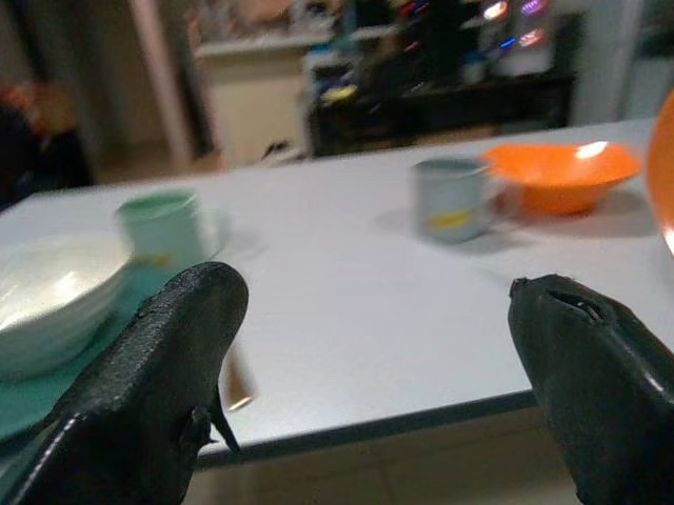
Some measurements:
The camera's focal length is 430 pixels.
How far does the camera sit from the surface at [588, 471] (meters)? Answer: 0.071 meters.
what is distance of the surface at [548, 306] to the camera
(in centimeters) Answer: 8.2 centimeters.
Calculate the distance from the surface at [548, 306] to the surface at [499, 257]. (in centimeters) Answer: 36.7 centimeters.
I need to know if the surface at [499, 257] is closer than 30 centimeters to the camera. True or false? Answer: False.
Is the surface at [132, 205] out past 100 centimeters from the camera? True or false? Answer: False.
